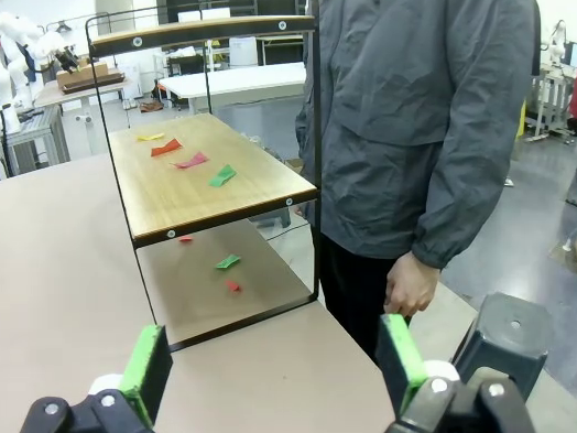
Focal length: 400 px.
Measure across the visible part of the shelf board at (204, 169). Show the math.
True span ~ 20.0 cm
Opposite edges: (120, 191), (267, 154)
Apparent span = sqrt((267 - 120)**2 + (191 - 154)**2) = 152 px
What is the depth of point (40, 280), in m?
0.575
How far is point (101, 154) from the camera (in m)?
1.070
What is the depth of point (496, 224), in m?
2.115
